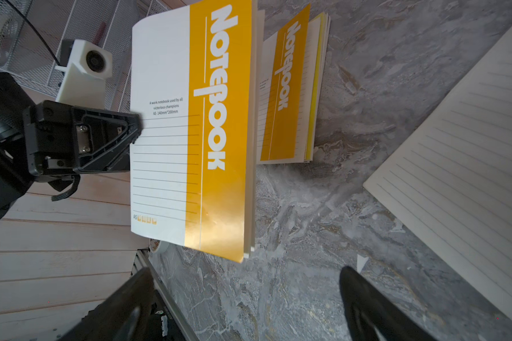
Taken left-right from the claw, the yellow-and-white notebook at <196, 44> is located 4.6 centimetres to the left.
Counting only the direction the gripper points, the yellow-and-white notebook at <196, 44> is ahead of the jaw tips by 13.2 centimetres.
